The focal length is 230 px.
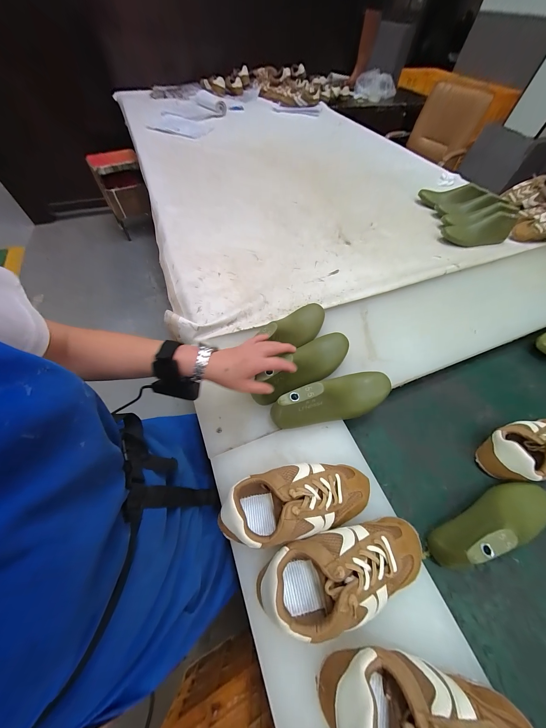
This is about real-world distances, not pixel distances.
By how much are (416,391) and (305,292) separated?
359 mm

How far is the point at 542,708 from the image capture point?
290 millimetres

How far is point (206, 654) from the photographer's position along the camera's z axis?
2.534 ft

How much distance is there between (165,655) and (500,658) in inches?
17.10

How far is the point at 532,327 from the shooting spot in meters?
0.588

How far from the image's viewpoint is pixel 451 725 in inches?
8.96

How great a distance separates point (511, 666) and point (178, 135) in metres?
1.822

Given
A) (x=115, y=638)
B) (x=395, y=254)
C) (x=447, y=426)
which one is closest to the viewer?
(x=115, y=638)

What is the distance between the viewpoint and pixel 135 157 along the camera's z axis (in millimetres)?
1487

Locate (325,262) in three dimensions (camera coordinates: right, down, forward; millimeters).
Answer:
(155, -301, 693)

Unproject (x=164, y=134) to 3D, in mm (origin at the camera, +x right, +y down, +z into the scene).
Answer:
(-515, -1086, 1104)

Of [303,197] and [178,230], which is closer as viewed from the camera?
[178,230]

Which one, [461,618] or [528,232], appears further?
[528,232]

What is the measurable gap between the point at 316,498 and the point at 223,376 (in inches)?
8.39

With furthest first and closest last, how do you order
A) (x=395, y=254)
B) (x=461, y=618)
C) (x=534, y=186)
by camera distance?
(x=534, y=186) > (x=395, y=254) > (x=461, y=618)

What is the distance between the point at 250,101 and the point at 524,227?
66.58 inches

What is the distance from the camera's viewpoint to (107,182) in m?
1.609

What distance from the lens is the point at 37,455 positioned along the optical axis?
0.481 ft

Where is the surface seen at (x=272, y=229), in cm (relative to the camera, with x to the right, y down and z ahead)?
(0.0, -42.3, 73.4)

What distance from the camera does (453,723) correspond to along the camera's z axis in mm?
229

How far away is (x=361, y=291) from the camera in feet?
2.044

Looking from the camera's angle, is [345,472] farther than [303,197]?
No

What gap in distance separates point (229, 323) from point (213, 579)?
455 mm
